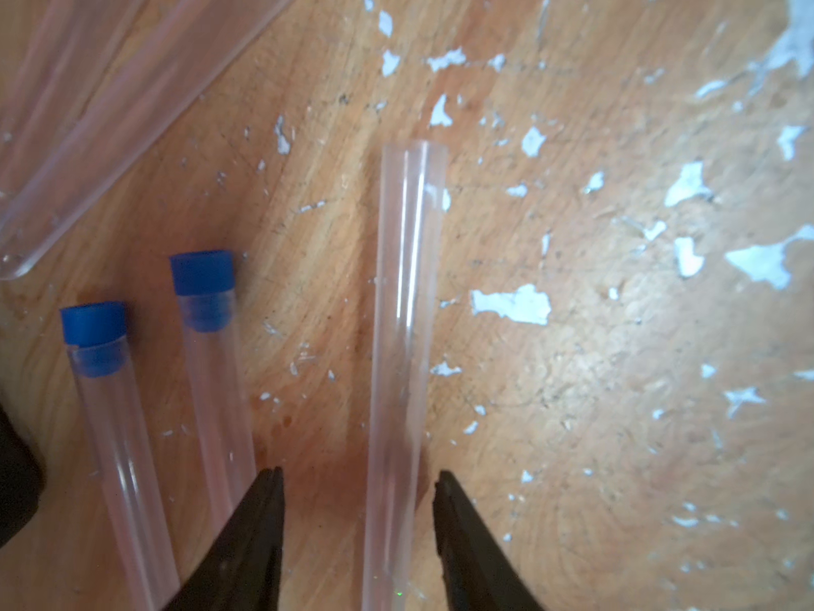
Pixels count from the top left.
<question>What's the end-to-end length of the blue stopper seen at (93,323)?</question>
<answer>2.1cm</answer>
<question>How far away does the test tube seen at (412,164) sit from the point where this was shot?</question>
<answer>8.8cm</answer>
